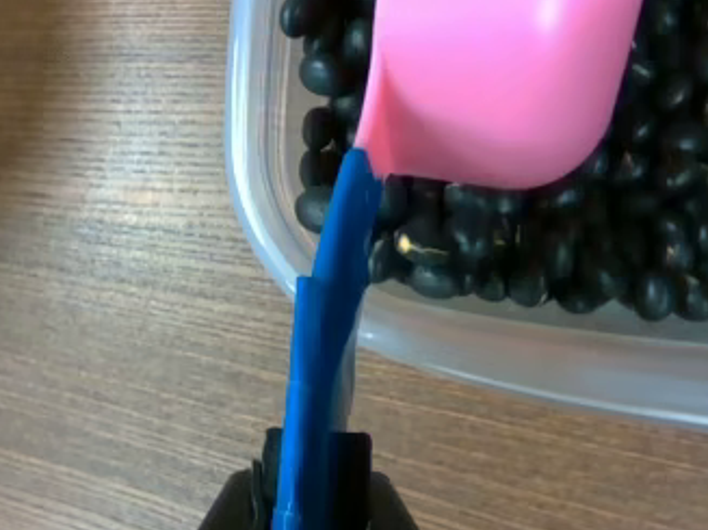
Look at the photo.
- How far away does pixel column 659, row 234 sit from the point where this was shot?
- Around 5.4 inches
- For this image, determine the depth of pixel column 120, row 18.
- Around 8.7 inches
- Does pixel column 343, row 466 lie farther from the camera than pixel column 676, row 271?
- No
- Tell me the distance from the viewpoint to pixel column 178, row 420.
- Around 8.5 inches
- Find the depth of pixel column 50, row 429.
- Around 9.1 inches
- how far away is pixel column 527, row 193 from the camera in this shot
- Around 5.5 inches
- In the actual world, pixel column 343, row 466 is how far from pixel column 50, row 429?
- Around 7.2 inches
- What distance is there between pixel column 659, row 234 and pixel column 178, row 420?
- Around 5.8 inches
